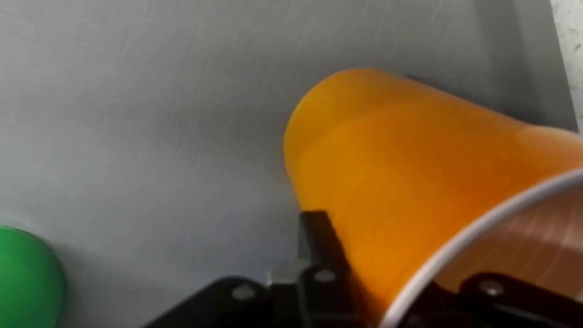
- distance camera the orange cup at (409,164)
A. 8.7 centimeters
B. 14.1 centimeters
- B
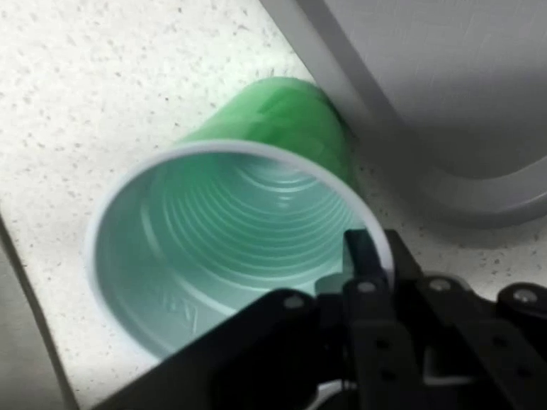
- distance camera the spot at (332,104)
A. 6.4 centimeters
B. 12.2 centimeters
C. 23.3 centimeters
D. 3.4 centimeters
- C
